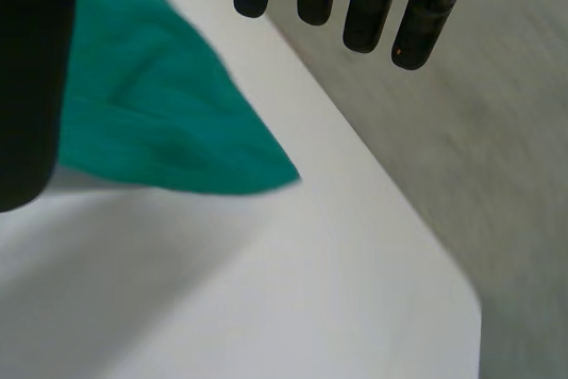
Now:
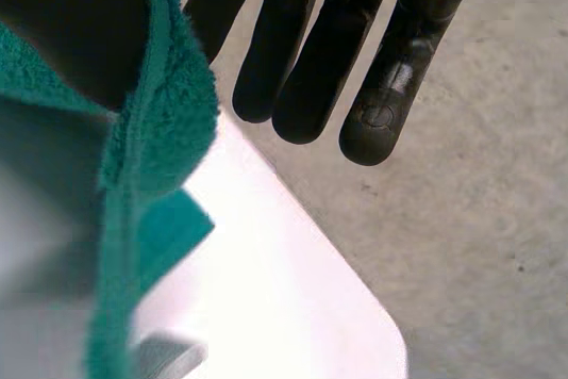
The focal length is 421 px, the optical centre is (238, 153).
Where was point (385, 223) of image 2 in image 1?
[467, 180]
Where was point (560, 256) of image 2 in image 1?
out of view
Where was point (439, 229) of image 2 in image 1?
[530, 189]
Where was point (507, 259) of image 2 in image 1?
out of view
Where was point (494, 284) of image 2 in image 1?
out of view
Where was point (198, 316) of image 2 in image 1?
[269, 248]
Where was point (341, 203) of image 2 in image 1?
[419, 158]
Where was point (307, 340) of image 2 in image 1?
[378, 286]
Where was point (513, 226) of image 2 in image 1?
out of view
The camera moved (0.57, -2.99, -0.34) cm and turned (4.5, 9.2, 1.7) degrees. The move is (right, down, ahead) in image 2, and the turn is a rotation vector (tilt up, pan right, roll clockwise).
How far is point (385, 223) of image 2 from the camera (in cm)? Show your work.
Match in image 1: (467, 180)
Lens distortion: small
With the camera's turn undone = (467, 180) rotated by (-4.5, -9.2, -1.7) degrees = (388, 205)
Shift in y = 205 − 223 = -18 px
Pixels from centre = 205 − 153 = 52 px
Depth = (focal length × move down − pixels from centre × move ahead) / shift = (421 × (-2.99) − 52 × (-0.34)) / (-18) = (-1258.79 − (-17.68)) / (-18) = -1241.11 / (-18) = 69.0 cm
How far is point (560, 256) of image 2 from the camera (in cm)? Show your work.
Match in image 1: out of view, so can't triangulate
Depth ≈ 59.8 cm
